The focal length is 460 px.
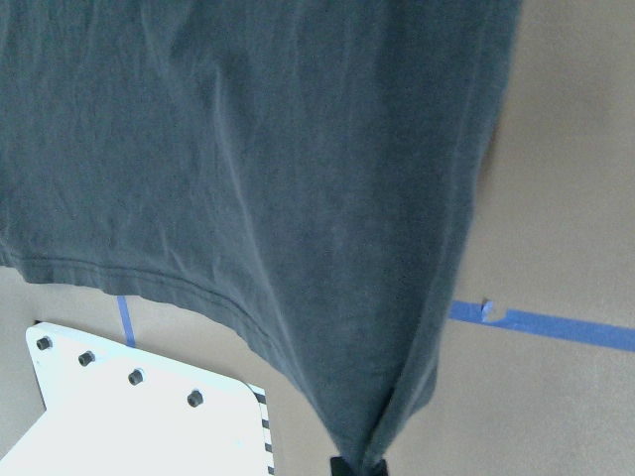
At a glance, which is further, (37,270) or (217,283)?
(37,270)

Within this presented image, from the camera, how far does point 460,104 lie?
0.609ft

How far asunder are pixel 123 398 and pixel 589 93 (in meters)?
0.337

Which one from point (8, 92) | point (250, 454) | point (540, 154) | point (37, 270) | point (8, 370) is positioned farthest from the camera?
point (8, 370)

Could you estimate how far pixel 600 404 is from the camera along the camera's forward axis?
0.638 feet

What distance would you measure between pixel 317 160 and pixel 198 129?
0.274 feet

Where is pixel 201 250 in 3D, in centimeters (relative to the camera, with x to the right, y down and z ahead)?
(-7.2, 0.8, 28.1)

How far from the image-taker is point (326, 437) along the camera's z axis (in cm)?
28.3

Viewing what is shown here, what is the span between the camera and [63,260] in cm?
36.5

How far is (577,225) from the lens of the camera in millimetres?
179

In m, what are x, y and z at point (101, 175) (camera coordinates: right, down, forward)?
(-0.147, -0.042, 0.311)

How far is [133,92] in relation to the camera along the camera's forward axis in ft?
0.899

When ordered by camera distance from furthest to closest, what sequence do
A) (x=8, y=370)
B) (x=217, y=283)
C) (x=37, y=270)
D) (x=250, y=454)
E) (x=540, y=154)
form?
(x=8, y=370) → (x=37, y=270) → (x=250, y=454) → (x=217, y=283) → (x=540, y=154)

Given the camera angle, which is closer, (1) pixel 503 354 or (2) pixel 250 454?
(1) pixel 503 354

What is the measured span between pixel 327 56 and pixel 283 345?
0.140 m

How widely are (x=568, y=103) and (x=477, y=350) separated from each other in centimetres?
11.4

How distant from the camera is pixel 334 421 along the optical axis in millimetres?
155

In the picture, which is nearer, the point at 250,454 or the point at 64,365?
the point at 250,454

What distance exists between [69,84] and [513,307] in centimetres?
30.0

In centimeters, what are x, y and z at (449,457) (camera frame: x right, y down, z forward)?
(6.9, 11.7, 24.2)

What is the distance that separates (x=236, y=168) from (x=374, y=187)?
0.073 meters

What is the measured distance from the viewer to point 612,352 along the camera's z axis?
0.611 feet

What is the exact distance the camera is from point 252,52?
218 millimetres
